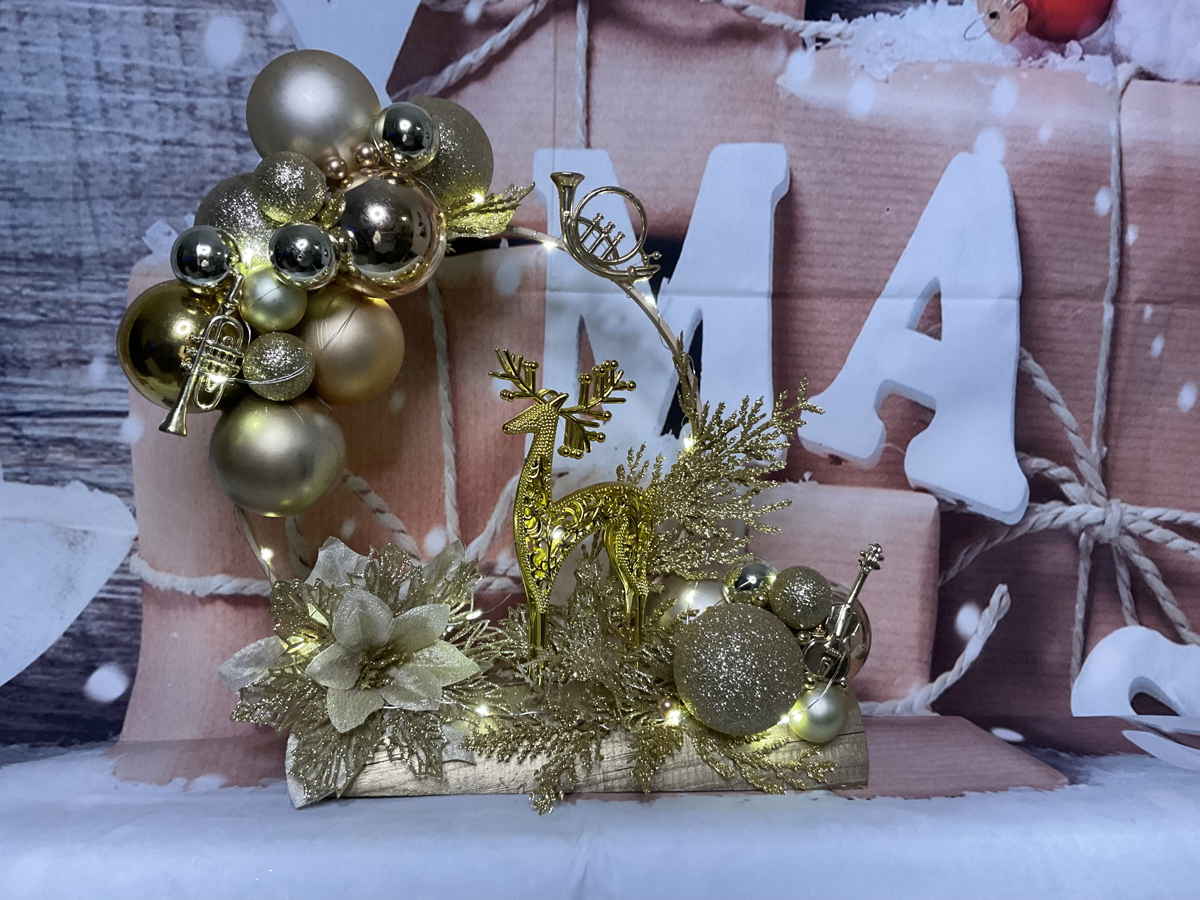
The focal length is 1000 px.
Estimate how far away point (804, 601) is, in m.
0.48
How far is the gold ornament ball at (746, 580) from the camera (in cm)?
52.3
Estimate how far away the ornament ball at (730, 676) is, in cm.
47.2
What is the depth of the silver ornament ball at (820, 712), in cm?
48.2
